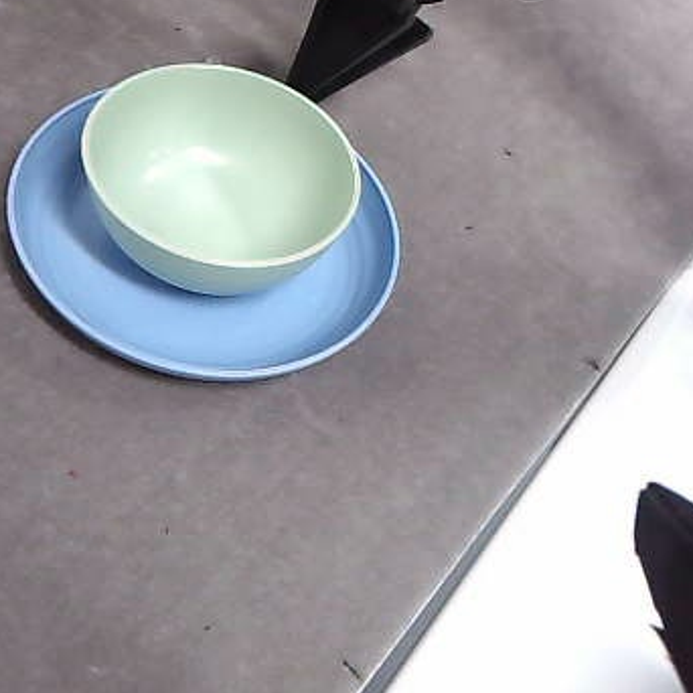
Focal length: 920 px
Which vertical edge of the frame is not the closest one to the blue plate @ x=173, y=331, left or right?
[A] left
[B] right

B

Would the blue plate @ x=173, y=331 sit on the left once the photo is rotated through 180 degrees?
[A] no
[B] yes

A

